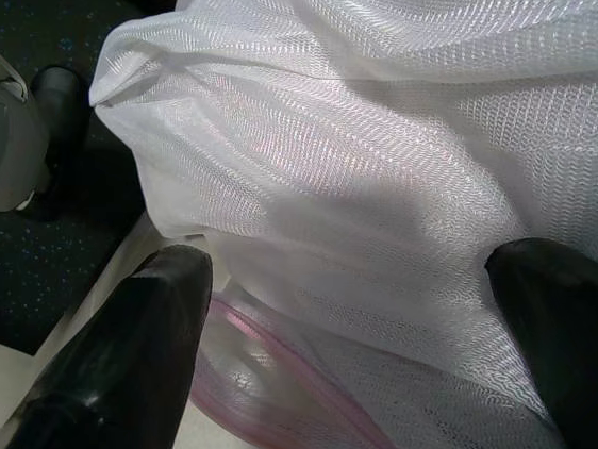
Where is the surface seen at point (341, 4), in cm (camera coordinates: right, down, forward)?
(1.0, -5.1, 10.1)

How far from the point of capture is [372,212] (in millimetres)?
102

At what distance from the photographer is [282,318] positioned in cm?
12.8

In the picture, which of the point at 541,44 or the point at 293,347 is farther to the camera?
the point at 293,347

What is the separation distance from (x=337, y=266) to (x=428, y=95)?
47 millimetres

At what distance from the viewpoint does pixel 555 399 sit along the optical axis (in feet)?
0.26

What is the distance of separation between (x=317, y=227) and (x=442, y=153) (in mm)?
35

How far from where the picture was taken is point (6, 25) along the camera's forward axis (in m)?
0.54

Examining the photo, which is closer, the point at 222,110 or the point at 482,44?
the point at 482,44

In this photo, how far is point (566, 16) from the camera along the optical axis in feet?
0.22

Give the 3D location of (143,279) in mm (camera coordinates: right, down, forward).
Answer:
(-27, 10, 74)

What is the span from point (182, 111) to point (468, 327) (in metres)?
0.12

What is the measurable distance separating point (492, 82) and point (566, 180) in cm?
2.4

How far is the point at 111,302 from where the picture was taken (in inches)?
2.71

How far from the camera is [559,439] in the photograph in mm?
80

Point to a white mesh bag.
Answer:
[379,140]

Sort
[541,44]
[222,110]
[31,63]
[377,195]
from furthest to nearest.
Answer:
[31,63]
[222,110]
[377,195]
[541,44]

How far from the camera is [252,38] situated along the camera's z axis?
129 millimetres
